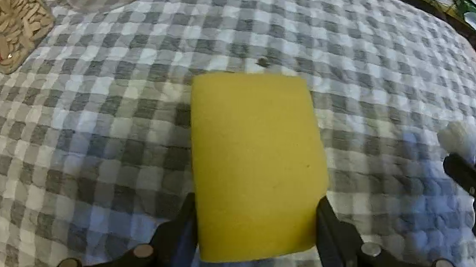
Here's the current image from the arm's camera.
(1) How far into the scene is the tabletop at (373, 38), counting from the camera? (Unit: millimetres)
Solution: 260 millimetres or so.
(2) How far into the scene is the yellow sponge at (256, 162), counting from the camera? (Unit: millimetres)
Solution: 105 millimetres or so.
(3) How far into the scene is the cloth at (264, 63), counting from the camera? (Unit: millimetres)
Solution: 213 millimetres or so.
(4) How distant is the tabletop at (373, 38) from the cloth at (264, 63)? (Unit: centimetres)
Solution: roughly 14.2 centimetres
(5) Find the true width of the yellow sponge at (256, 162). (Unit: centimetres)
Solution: 5.8 centimetres or so.
